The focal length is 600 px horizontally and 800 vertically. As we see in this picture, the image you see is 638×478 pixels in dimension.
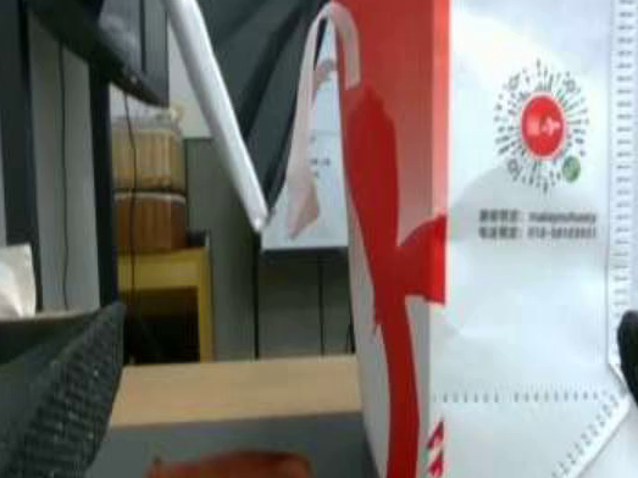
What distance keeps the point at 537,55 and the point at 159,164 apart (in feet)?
7.105

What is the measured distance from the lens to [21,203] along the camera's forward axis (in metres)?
0.975

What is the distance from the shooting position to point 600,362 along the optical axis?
0.278 meters

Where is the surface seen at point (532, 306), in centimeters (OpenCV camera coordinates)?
(9.9, 2.4, 27.7)

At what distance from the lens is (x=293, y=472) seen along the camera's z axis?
1.372 ft

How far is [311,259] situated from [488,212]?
2475 mm

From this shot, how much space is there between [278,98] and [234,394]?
501 millimetres

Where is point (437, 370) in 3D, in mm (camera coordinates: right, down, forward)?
(55, 46, 275)

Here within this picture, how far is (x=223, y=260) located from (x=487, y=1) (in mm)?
2521

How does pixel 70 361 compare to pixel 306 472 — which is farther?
pixel 306 472

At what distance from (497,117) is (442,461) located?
122 millimetres

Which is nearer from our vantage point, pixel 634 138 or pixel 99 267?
pixel 634 138

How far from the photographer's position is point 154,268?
226.2 centimetres

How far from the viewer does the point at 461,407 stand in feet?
0.901

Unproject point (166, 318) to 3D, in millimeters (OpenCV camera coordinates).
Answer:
(-621, 247, 2413)

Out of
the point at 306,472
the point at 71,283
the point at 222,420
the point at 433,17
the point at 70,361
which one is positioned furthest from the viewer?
the point at 71,283

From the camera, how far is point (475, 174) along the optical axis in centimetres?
27.5

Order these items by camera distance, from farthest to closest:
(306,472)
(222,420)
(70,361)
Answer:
(222,420) → (306,472) → (70,361)

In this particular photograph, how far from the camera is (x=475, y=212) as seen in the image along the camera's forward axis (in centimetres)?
27.6

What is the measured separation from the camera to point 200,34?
1004 mm

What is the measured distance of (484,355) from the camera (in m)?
0.275

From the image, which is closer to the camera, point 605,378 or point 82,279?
point 605,378

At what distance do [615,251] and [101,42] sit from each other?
1029 mm
